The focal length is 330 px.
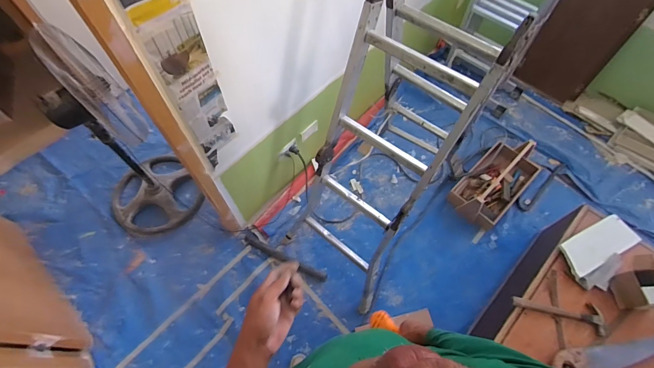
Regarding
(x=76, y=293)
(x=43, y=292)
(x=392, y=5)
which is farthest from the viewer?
(x=76, y=293)

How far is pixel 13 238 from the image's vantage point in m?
1.353

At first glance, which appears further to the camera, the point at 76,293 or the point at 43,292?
the point at 76,293

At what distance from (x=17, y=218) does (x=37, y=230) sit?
0.506 ft

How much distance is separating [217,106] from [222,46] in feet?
0.611

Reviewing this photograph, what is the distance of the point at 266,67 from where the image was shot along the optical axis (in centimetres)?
114.6

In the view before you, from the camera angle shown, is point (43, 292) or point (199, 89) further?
point (43, 292)

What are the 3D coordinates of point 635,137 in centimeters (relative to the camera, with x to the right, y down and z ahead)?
(166.2, -25.2, 177.4)

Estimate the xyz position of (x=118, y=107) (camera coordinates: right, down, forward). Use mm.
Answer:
(-767, -283, 1212)

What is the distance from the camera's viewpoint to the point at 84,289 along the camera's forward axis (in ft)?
5.049

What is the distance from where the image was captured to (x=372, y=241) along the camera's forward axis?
1.607 meters

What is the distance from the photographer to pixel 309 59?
1.258 m

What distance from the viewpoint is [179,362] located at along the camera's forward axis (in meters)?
1.405

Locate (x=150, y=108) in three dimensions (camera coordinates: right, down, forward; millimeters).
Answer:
(-471, -200, 877)

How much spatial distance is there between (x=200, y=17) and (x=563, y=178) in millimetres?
1918

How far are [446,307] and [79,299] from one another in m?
1.674

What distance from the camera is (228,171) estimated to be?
4.348 ft

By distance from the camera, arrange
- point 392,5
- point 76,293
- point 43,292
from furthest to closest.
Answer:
1. point 76,293
2. point 43,292
3. point 392,5

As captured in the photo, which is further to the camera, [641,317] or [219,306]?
[219,306]

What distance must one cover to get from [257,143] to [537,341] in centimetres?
123.8

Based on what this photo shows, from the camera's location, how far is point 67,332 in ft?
4.400

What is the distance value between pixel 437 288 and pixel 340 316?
46.6cm

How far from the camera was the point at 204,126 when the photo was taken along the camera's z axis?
1.052 metres
